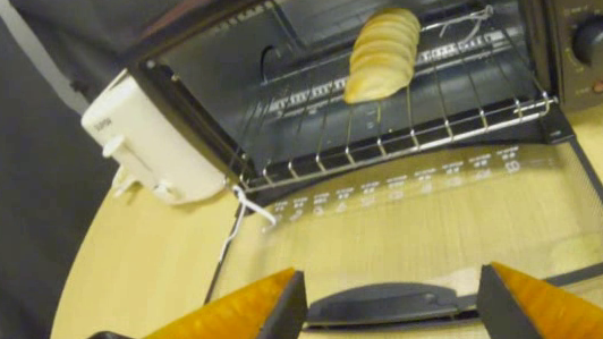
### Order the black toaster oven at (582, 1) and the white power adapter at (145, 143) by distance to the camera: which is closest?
the black toaster oven

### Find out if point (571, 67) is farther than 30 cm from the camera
no

